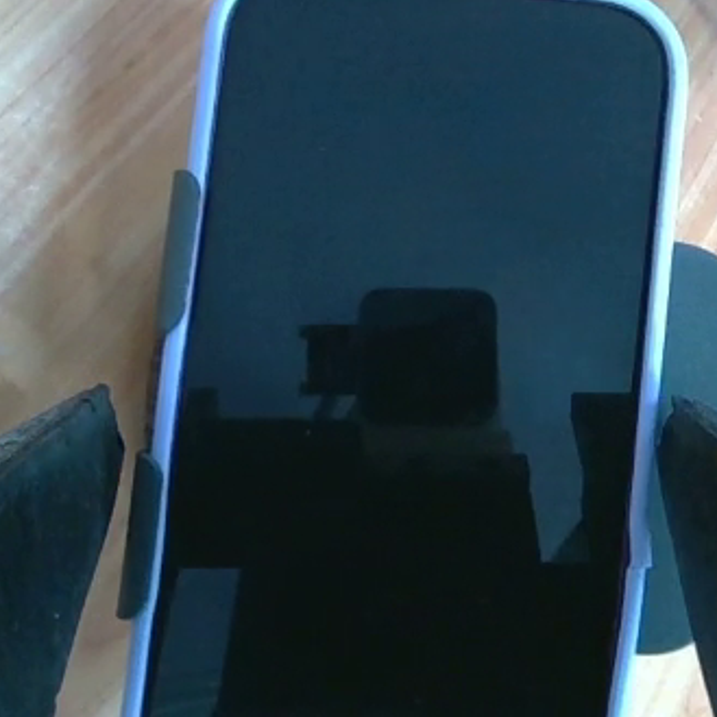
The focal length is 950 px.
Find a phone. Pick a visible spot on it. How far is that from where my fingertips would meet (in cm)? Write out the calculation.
Where the fingertips would meet: at (387, 410), depth ≈ 14.9 cm
Phone: at (382, 650), depth ≈ 13.7 cm
Forward = object depth - fingertip depth = 13.7 - 14.9 = -1.2 cm
Right of the fingertips ≈ -0.1 cm
Down from the fingertips ≈ 3.4 cm
Straight-line distance = √(forward² + right² + down²) = √((-1.2)² + (-0.1)² + 3.4²) = 3.6 cm
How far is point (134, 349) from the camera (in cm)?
16.9
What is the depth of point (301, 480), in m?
0.138
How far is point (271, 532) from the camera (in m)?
0.138
